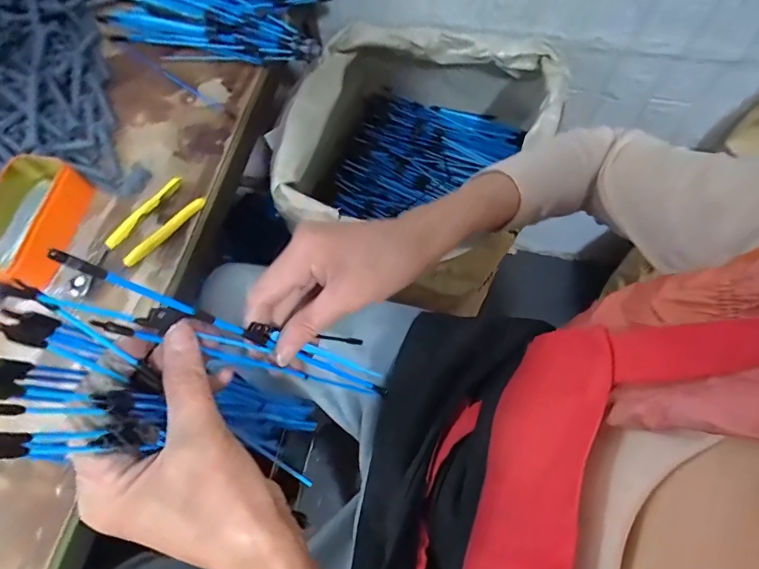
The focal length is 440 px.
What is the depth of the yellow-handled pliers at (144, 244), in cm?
47.8
